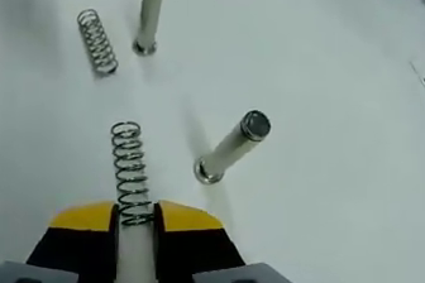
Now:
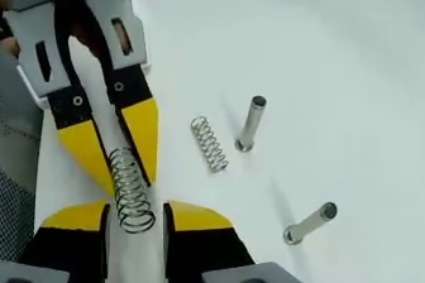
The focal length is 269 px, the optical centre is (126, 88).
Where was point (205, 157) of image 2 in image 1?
[91, 58]
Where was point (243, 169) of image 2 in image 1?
[139, 76]
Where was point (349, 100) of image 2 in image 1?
[288, 22]
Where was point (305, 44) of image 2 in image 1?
out of view
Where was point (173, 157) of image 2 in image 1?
[54, 58]
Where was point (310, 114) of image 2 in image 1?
[236, 26]
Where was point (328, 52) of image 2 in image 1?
out of view
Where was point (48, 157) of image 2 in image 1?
out of view
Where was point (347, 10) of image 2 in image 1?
out of view
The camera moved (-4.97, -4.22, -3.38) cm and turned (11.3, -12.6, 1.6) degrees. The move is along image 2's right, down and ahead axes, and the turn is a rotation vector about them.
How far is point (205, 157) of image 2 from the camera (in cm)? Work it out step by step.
In image 1: (91, 58)
Lens distortion: too large to triangulate
Depth by eye ≈ 21.6 cm
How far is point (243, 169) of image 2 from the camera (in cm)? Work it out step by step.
In image 1: (139, 76)
Lens distortion: too large to triangulate
Depth by eye ≈ 20.0 cm
